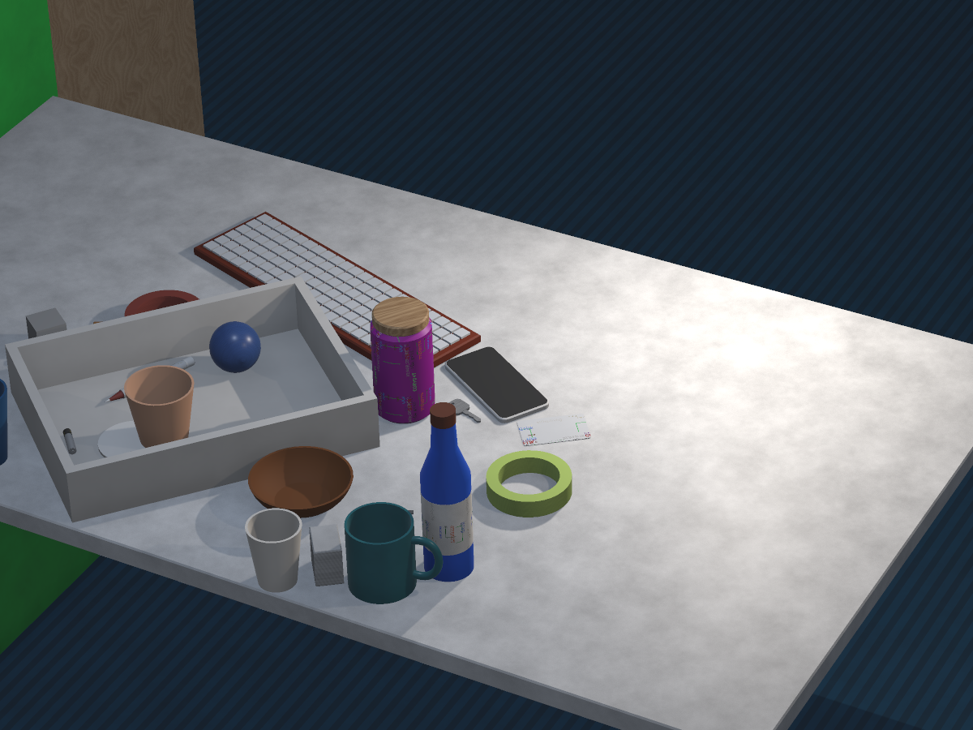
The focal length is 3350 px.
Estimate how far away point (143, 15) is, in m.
6.025
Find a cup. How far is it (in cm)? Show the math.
Pixel: (160, 403)
Opposite edges: (154, 366), (173, 441)
Size in pixels = sqrt((173 - 154)^2 + (441 - 366)^2) = 77 px
Physical size ≈ 10.2 cm
Depth = focal length * physical size / size in pixels = 3350 * 10.2 / 77 = 443.8 cm
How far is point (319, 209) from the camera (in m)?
4.680
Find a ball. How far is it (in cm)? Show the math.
Pixel: (234, 346)
Opposite edges: (209, 347), (260, 347)
Size in pixels = 260 - 209 = 51 px
Physical size ≈ 6.6 cm
Depth = focal length * physical size / size in pixels = 3350 * 6.6 / 51 = 433.5 cm
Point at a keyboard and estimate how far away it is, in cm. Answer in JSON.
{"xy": [327, 279], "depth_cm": 450.4}
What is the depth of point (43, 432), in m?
4.160
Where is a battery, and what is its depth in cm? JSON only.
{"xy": [70, 441], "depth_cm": 422.1}
